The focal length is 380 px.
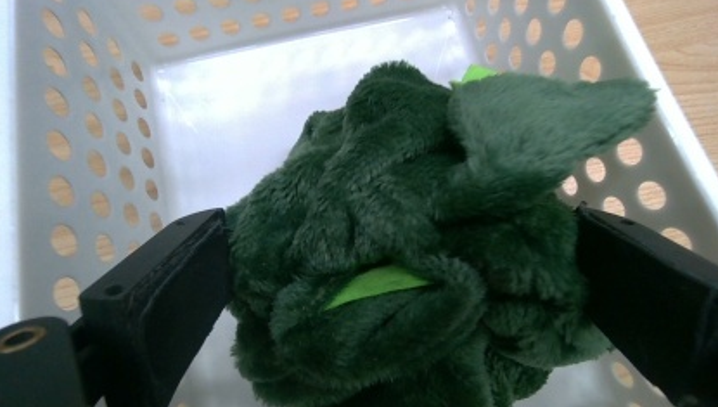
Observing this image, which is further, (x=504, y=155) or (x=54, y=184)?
(x=54, y=184)

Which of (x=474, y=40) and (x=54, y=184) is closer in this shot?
(x=54, y=184)

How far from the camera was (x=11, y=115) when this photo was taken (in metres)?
0.092

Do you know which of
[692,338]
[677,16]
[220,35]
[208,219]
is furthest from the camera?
[677,16]

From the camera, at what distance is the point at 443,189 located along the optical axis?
0.255 ft

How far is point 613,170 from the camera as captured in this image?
0.389 ft

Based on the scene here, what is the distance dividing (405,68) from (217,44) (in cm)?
11.0

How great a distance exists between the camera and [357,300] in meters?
0.082

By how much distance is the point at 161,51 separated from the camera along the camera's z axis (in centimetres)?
17.1

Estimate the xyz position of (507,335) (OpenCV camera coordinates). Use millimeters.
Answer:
(36, 32, 91)

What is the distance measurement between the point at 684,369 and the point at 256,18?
0.184 m

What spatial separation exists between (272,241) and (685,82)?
0.728ft

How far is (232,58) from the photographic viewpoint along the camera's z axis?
0.181 meters

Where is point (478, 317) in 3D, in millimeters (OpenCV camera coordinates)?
(26, 25, 83)

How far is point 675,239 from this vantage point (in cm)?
10.4

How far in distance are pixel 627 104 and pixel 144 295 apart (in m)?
0.098

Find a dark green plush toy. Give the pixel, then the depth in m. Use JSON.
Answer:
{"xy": [424, 246], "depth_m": 0.081}

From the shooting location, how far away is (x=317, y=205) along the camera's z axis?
87mm
